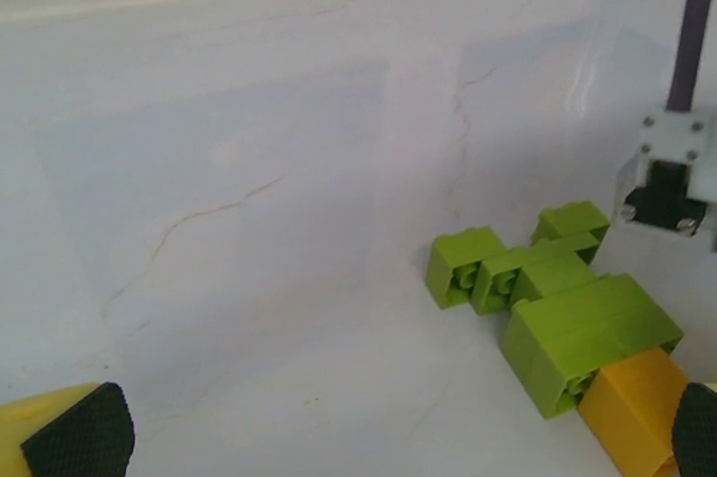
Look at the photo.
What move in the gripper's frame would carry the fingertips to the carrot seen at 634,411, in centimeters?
right: 9 centimeters, down: 9 centimeters, forward: 9 centimeters
